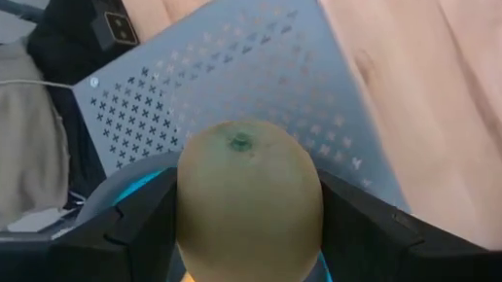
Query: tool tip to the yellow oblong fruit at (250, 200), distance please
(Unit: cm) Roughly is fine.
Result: 3 centimeters
